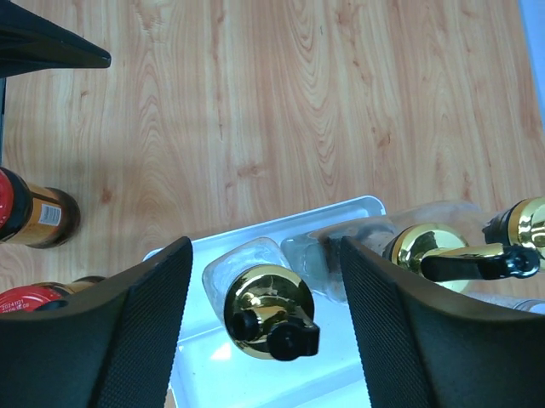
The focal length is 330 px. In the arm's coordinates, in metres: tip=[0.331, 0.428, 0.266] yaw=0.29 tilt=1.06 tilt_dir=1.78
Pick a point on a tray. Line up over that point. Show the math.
Tray: pixel (215, 374)
Spot straight below the gripper: (238, 259)
Gap right in the image ≈ -0.022 m
Gap up in the image ≈ -0.124 m
Image right, in the arm's axes = (cos(yaw), sin(yaw)) = (cos(0.29), sin(0.29)) = (0.958, 0.286)
Image up, in the arm's axes = (-sin(yaw), cos(yaw)) = (-0.286, 0.958)
Move = gap right * image right + gap up * image up = -0.022 * (0.958, 0.286) + (-0.124) * (-0.286, 0.958) = (0.014, -0.125) m
Target = tip + move = (0.331, 0.428) + (0.014, -0.125) = (0.345, 0.303) m
Distance to move = sqrt(0.014^2 + (-0.125)^2) = 0.126 m
Already lined up (within 0.02 m)? 0.126 >= 0.02, so no
